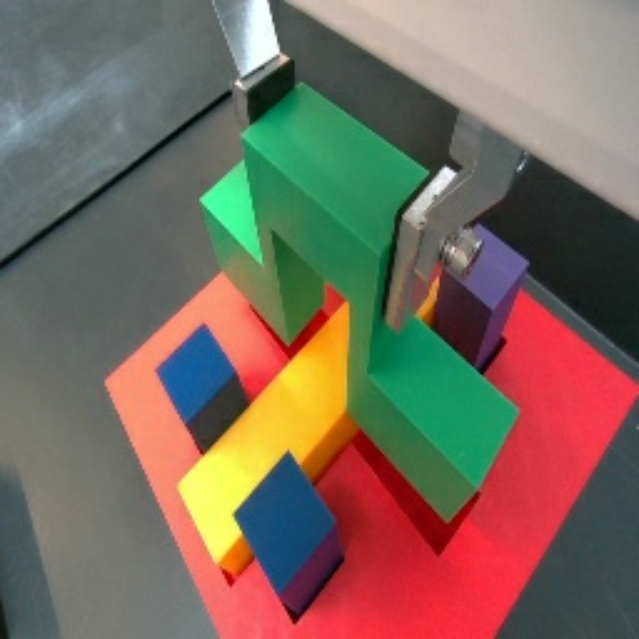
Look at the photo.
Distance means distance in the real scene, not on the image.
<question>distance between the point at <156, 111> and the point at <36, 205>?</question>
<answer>0.15 m</answer>
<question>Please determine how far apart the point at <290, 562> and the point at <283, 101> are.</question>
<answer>0.13 m</answer>
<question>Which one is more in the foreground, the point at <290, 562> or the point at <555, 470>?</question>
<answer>the point at <290, 562></answer>
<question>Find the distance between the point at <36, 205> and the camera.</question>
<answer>0.40 m</answer>
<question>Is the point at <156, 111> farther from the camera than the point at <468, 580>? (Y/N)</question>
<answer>Y</answer>
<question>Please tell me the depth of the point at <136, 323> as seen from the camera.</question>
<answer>0.34 m</answer>
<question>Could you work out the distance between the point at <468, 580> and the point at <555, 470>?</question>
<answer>0.06 m</answer>
